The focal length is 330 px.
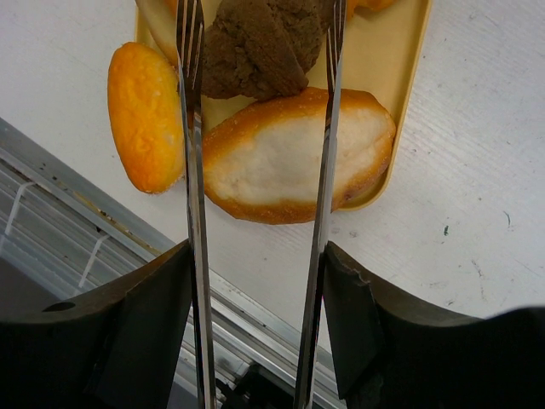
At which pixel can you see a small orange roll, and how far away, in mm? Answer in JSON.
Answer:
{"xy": [145, 115], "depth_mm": 237}

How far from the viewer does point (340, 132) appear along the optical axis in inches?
8.26

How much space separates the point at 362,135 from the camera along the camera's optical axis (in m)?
0.22

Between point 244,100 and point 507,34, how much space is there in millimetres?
195

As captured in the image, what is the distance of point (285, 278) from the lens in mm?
306

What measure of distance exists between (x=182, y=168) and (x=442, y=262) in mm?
222

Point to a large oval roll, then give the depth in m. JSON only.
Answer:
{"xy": [294, 158], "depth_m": 0.210}

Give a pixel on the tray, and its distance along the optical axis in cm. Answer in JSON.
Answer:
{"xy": [400, 77], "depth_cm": 24.8}

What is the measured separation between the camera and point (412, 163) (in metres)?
0.26

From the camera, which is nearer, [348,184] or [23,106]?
[348,184]

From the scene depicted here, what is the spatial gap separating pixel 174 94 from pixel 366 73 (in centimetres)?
14.5

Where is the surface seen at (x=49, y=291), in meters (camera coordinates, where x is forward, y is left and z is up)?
(0.363, 0.245, -0.091)

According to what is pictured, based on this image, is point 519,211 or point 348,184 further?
point 519,211

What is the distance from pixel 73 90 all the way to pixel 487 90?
349mm

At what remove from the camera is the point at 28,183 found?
0.34 meters

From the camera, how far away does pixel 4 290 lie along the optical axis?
374 millimetres

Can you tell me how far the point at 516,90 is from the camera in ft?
0.78

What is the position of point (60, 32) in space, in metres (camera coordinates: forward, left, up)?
(0.296, 0.190, 0.159)

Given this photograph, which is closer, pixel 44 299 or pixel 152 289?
pixel 152 289

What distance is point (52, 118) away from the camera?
31.6 centimetres
